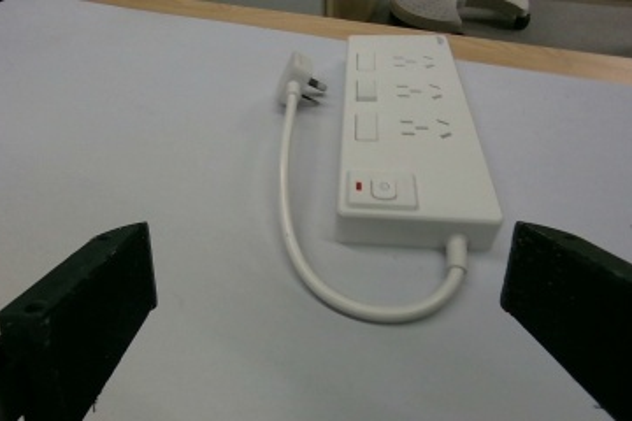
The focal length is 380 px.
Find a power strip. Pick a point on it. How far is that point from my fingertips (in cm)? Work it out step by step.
Where the fingertips would meet: at (322, 232), depth ~ 11.2 cm
Power strip: at (418, 197), depth ~ 20.8 cm
Forward = object depth - fingertip depth = 20.8 - 11.2 = 9.6 cm
Right of the fingertips ~ 6.0 cm
Down from the fingertips ~ -1.3 cm
Total distance = sqrt(forward**2 + right**2 + down**2) = sqrt(9.6**2 + 6.0**2 + (-1.3)**2) = 11.4 cm
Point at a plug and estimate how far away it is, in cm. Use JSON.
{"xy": [299, 67], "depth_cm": 28.6}
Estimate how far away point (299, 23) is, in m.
0.47
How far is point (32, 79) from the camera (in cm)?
37.7
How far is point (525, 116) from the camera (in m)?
0.29
